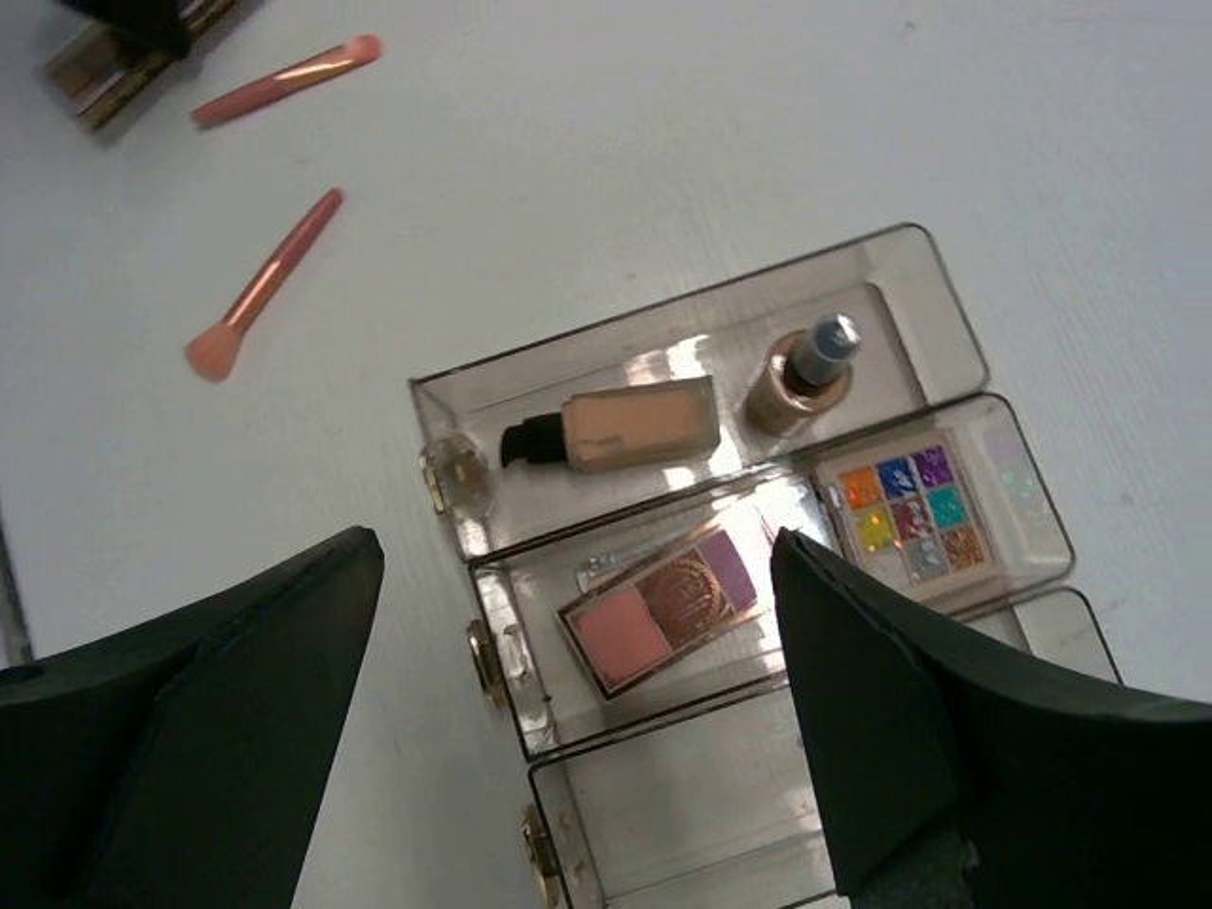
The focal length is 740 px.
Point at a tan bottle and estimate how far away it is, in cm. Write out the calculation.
Position in the image: (667, 421)
Endpoints: (500, 445), (716, 414)
Apparent span = sqrt((716 - 500)**2 + (445 - 414)**2) = 218 px
True span ~ 9.8 cm
Distance = focal length * true span / apparent span = 740 * 9.8 / 218 = 33.3 cm
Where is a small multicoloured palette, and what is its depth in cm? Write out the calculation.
Position in the image: (902, 506)
Endpoints: (882, 447), (934, 595)
Apparent span = sqrt((934 - 882)**2 + (595 - 447)**2) = 157 px
True span ~ 6.9 cm
Distance = focal length * true span / apparent span = 740 * 6.9 / 157 = 32.5 cm
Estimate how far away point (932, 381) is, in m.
0.358
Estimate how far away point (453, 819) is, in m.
0.338
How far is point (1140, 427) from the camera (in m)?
0.351
